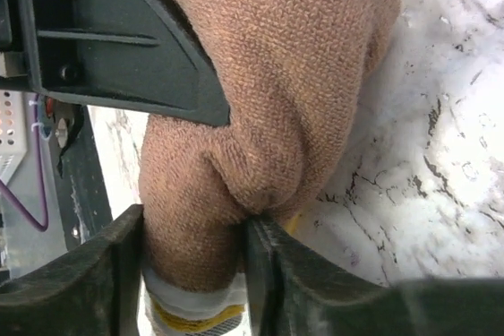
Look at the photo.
Prompt: What forward advance puts the fingertips level with the brown yellow towel at pixel (290, 7)? In millimetres, please.
Response: The gripper's remaining advance to be level with the brown yellow towel at pixel (290, 7) is 8 millimetres.

Prompt: sideways move needed to align with the brown yellow towel at pixel (290, 7)? In millimetres, please.
Response: The lateral move that lines the hand up with the brown yellow towel at pixel (290, 7) is 26 millimetres to the right.

